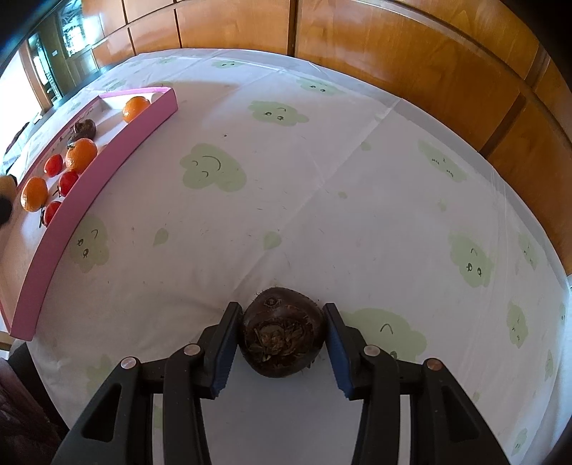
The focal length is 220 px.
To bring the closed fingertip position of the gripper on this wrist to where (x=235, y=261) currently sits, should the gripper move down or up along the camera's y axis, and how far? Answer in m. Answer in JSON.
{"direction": "up", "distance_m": 0.029}

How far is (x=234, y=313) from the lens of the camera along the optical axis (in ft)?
0.338

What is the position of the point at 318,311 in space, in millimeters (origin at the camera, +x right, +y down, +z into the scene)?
(18, 30, 105)

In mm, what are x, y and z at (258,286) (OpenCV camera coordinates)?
(-14, 21, 126)

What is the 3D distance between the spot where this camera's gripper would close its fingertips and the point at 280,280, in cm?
1.9

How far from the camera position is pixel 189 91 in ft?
0.707

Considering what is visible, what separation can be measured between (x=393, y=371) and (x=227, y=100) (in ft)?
0.906

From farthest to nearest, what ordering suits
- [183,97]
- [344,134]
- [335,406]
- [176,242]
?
[183,97], [344,134], [176,242], [335,406]

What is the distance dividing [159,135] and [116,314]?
0.175 metres

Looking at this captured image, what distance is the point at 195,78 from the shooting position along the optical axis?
0.234 m

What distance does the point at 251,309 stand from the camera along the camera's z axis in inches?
4.08

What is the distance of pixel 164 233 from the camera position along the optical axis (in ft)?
0.446

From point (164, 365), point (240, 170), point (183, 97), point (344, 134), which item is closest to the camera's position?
point (164, 365)

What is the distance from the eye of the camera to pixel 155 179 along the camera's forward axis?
155mm

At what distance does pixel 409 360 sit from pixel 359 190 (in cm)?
12.8

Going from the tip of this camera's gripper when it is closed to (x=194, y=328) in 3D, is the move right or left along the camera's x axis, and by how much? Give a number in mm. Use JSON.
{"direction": "left", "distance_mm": 51}

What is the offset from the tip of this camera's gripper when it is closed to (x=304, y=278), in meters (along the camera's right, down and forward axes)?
(0.012, -0.019, 0.000)

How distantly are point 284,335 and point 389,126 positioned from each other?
240mm

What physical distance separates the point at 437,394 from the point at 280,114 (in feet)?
0.794

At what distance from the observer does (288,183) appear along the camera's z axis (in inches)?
6.19

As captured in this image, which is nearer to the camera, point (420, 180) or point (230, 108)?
point (420, 180)

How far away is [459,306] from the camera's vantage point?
4.87 inches

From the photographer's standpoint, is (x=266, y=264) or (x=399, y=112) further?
(x=399, y=112)

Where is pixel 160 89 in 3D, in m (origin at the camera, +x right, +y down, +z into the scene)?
(-0.138, -0.183, 0.172)

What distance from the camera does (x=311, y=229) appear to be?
14.2 cm

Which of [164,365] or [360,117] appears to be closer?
[164,365]

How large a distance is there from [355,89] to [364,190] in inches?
7.63
